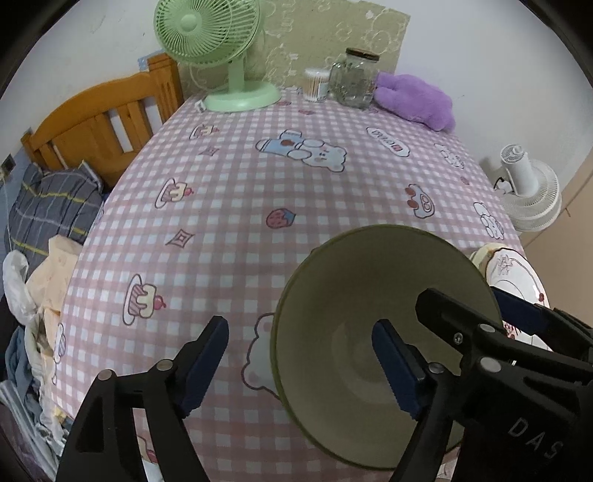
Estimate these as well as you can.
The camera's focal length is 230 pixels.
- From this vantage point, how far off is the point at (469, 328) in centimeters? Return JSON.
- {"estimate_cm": 6.9}
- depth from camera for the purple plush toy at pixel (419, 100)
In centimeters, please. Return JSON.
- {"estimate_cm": 37.4}
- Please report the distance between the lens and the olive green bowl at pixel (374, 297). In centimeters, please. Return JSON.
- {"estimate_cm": 13.6}
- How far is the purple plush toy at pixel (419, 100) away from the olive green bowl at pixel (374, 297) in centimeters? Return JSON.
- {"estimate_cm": 50.9}
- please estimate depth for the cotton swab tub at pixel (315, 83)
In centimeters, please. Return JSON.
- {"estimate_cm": 37.4}
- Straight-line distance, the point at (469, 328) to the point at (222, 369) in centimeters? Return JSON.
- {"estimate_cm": 17.4}
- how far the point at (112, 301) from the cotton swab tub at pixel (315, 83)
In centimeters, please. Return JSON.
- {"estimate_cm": 51.1}
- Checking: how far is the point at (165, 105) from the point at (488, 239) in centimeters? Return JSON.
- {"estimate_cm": 78.3}
